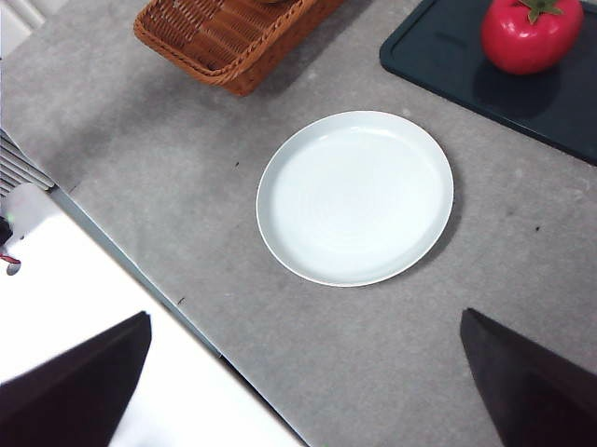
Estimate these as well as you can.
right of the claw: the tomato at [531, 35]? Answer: yes
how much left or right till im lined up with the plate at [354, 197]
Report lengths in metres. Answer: right by 0.047 metres
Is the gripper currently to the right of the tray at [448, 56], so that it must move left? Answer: no
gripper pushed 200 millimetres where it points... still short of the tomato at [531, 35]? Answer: yes
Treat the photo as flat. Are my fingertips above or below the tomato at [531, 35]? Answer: below
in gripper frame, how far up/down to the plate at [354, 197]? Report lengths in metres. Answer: down by 0.053 metres
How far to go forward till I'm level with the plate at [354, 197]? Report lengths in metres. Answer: approximately 0.283 metres
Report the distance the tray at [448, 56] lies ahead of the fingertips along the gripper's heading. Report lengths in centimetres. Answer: approximately 37.6 centimetres
